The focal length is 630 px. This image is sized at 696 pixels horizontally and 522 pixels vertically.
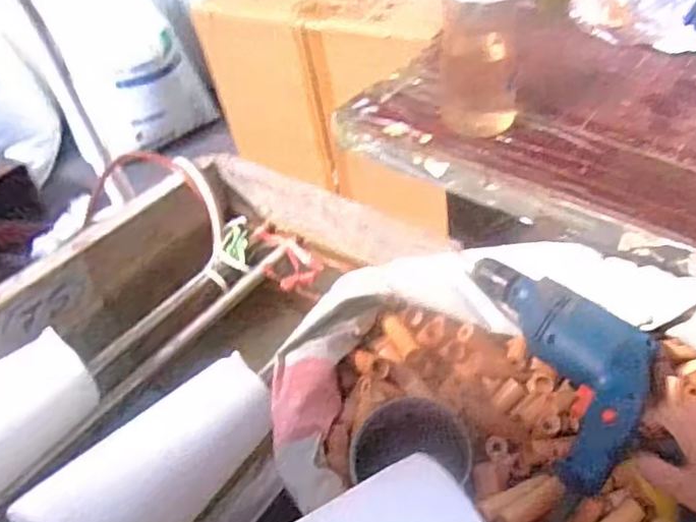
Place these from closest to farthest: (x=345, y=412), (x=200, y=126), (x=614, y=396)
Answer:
(x=614, y=396) < (x=345, y=412) < (x=200, y=126)

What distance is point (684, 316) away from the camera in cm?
55.2

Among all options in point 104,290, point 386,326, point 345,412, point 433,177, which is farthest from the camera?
point 104,290

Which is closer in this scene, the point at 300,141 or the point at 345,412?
the point at 345,412

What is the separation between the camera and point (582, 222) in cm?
66.1

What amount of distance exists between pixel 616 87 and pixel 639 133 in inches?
4.81

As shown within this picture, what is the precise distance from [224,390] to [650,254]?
0.467m

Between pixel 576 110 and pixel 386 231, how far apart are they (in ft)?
0.974

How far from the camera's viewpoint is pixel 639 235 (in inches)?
24.01

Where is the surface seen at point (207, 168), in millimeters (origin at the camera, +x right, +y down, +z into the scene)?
(-187, -127, 967)

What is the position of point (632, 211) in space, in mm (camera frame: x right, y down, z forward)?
(298, -54, 622)

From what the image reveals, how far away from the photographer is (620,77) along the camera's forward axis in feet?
2.748

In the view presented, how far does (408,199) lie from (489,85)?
17.55 inches

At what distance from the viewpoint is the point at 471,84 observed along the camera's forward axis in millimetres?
743

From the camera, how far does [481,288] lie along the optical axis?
2.119 feet

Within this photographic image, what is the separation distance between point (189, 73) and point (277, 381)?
4.554 ft

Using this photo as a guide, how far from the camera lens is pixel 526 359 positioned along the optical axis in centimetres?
60.9

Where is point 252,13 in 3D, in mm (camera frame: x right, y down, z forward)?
(-141, -398, 1116)

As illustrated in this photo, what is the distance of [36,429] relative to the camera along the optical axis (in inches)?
27.92

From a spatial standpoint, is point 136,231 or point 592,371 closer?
point 592,371

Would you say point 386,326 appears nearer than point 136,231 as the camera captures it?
Yes

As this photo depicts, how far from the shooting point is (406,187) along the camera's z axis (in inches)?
45.51

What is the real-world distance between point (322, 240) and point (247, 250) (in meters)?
0.113
